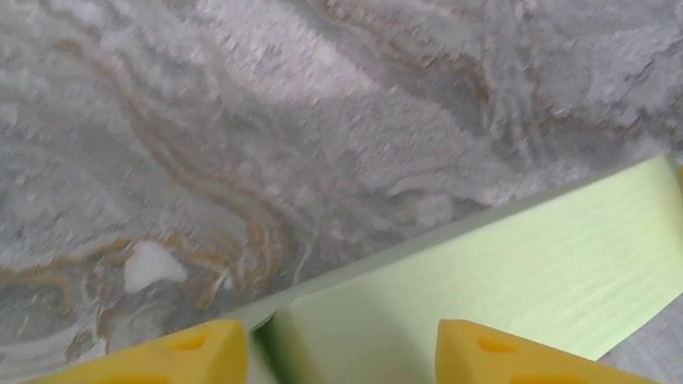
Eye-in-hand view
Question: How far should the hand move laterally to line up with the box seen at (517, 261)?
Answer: 44 mm right

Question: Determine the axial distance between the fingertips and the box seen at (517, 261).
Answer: 31 mm

